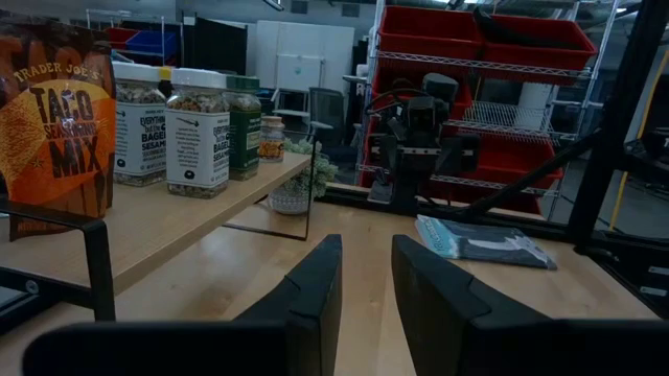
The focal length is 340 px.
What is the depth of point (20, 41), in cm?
17.8
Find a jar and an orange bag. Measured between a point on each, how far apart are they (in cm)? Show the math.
Jar: at (199, 109), depth ≈ 27.1 cm
Orange bag: at (56, 78), depth ≈ 19.4 cm
Offset across the image ≈ 5.1 cm
Depth offset = 27.1 − 19.4 = 7.7 cm
Total distance = √(offset across the image² + depth offset²) = √(5.1² + 7.7²) = 9.2 cm
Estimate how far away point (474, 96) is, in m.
2.390
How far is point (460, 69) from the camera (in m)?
2.078
